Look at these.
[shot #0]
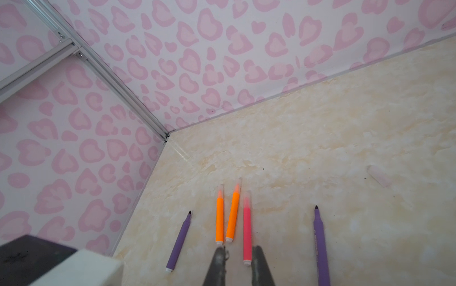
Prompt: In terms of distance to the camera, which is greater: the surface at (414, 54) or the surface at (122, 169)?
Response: the surface at (122, 169)

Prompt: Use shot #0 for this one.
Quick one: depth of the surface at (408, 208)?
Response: 26.3 cm

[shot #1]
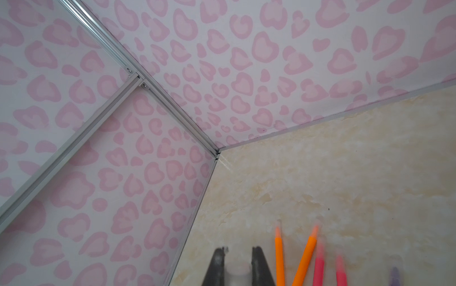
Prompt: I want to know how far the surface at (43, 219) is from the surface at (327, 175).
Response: 66.2 cm

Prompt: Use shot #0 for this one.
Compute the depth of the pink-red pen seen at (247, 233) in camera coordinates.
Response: 35.2 cm

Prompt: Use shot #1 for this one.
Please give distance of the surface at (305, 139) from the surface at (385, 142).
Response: 18.8 cm

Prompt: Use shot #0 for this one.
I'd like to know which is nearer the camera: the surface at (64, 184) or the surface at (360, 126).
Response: the surface at (360, 126)

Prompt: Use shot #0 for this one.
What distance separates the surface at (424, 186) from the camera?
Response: 27.0 cm

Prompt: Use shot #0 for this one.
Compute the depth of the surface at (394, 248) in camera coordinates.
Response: 24.4 cm

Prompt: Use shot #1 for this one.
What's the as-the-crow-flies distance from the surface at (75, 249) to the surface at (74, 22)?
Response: 57.9 cm

